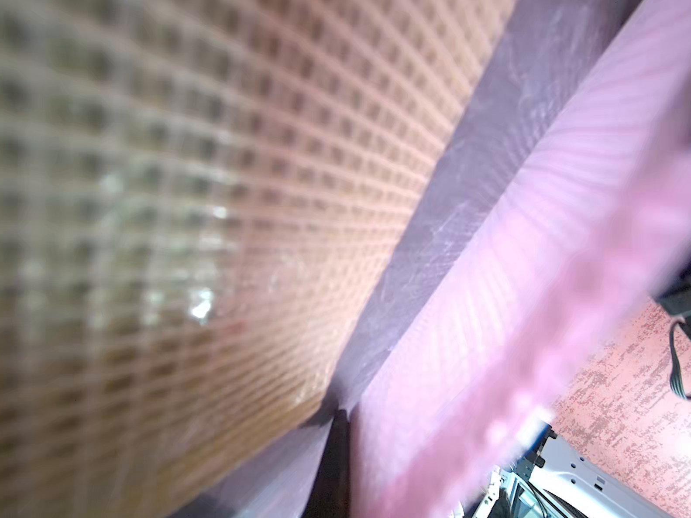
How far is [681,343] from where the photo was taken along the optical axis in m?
0.557

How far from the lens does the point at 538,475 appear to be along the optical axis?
39.6cm

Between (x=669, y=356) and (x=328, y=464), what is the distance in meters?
0.822

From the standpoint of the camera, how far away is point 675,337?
1.839ft

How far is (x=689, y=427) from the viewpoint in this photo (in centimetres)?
56.4

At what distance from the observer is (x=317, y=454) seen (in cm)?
9.7

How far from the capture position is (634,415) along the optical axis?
0.611 meters

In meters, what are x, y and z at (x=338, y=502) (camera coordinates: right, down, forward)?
(-0.001, 0.048, 0.062)

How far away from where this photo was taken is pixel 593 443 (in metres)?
0.663

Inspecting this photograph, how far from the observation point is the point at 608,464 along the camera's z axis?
2.138 ft

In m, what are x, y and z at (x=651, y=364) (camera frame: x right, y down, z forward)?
(0.622, 0.200, 0.585)

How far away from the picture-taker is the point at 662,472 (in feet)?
1.955

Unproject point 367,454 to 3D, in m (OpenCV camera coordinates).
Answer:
(0.006, 0.047, 0.075)

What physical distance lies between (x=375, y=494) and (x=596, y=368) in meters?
0.821
